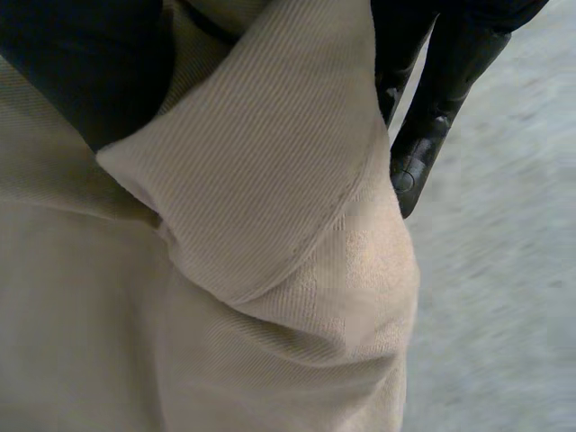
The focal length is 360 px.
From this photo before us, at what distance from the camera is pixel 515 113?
0.537 m

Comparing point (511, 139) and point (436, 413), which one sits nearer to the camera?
point (436, 413)

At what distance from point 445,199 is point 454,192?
17 mm

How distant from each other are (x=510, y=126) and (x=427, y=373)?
38.1cm

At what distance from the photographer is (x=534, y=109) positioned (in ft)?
1.744

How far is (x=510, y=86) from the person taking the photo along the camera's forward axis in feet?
1.806

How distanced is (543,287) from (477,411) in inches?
7.15

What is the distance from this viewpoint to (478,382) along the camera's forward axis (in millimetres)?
447

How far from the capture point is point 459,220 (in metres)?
0.510

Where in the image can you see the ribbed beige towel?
[270,224]

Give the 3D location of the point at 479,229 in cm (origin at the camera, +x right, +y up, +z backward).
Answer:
(27.6, -2.3, -50.1)

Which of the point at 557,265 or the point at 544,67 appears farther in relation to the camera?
the point at 544,67

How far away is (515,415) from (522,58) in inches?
20.44

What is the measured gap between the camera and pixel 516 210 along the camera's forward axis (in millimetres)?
497

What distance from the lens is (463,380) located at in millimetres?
452

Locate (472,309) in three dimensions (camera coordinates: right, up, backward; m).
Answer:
(0.253, -0.129, -0.473)

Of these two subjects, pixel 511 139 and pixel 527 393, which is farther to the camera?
pixel 511 139

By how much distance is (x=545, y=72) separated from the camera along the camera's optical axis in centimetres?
54.4
